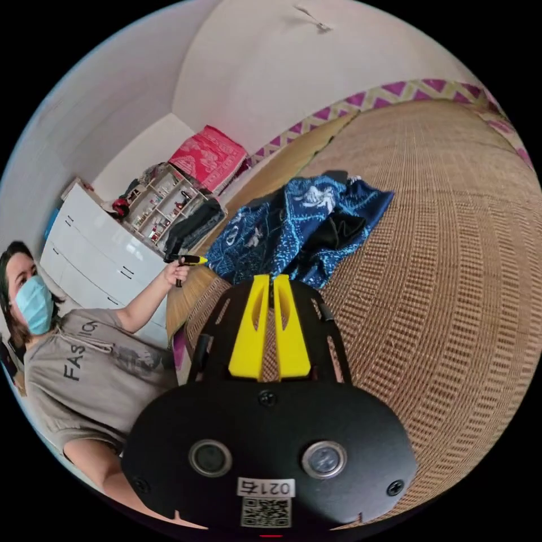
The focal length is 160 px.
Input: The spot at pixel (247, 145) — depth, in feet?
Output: ~7.4 ft
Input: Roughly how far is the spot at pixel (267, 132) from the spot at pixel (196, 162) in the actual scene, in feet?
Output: ~4.3 ft
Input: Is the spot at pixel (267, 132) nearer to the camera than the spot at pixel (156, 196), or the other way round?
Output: the spot at pixel (267, 132)
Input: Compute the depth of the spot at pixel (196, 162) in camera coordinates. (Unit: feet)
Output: ~7.1 ft
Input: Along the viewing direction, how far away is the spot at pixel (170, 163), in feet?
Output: ~6.8 ft
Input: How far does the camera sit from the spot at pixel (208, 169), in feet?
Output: ~7.4 ft
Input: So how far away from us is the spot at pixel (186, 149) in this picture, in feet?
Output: ~6.7 ft
